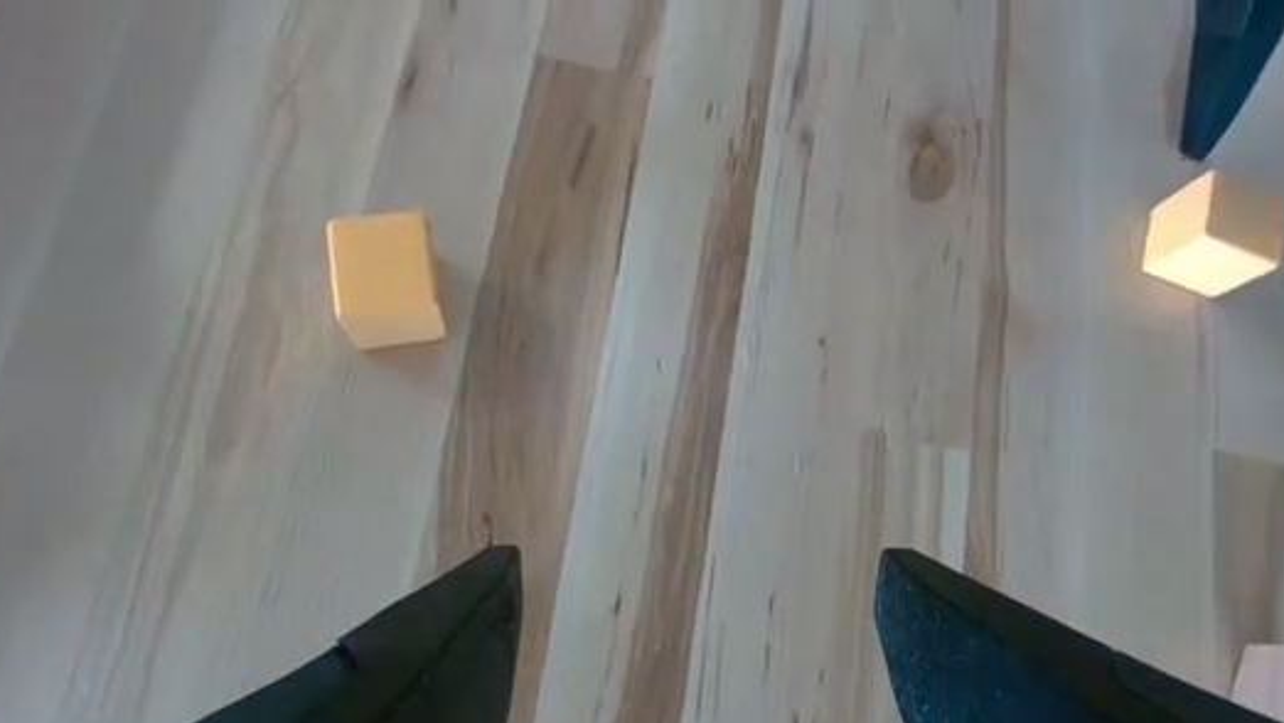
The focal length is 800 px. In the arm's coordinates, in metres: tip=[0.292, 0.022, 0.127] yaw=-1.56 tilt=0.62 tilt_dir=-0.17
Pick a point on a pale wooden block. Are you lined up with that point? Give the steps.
Pale wooden block: at (1277, 687)
Spot straight below the gripper: (620, 628)
Error right in the picture ≈ 0.208 m
Error up in the picture ≈ -0.019 m
Picture right, in the arm's axes = (cos(yaw), sin(yaw)) = (cos(-1.56), sin(-1.56)) = (0.011, -1.000)
Picture up, in the arm's axes = (-sin(yaw), cos(yaw)) = (1.000, 0.011)
Move = error right × picture right + error up × picture up = 0.208 × (0.011, -1.000) + (-0.019) × (1.000, 0.011) = (-0.017, -0.208) m
New position = tip + move = (0.292, 0.022) + (-0.017, -0.208) = (0.275, -0.186) m
Length of the move = √((-0.017)² + (-0.208)²) = 0.209 m
Lined up (within 0.02 m)? 0.209 ≥ 0.02, so no
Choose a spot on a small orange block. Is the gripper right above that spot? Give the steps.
Small orange block: at (380, 244)
Spot straight below the gripper: (620, 628)
Error right in the picture ≈ -0.073 m
Error up in the picture ≈ 0.108 m
Picture right, in the arm's axes = (cos(yaw), sin(yaw)) = (cos(-1.56), sin(-1.56)) = (0.011, -1.000)
Picture up, in the arm's axes = (-sin(yaw), cos(yaw)) = (1.000, 0.011)
Move = error right × picture right + error up × picture up = -0.073 × (0.011, -1.000) + 0.108 × (1.000, 0.011) = (0.107, 0.074) m
New position = tip + move = (0.292, 0.022) + (0.107, 0.074) = (0.399, 0.096) m
Length of the move = √(0.107² + 0.074²) = 0.130 m
Lined up (within 0.02 m)? 0.130 ≥ 0.02, so no
